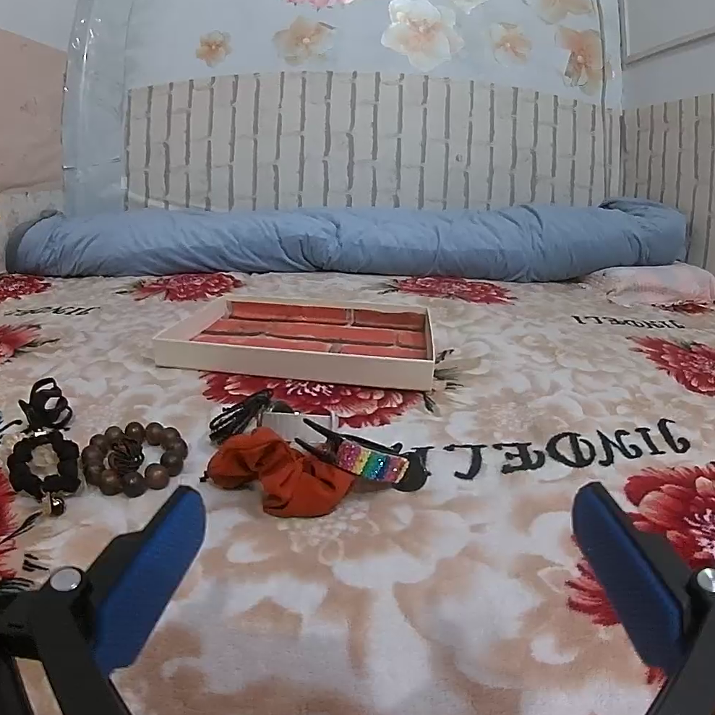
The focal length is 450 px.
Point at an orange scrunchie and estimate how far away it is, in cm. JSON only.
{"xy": [303, 486], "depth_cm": 26.6}
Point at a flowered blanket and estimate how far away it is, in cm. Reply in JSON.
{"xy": [427, 652], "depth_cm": 17.1}
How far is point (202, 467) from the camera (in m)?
0.316
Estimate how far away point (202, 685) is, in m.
0.138
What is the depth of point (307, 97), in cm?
128.9
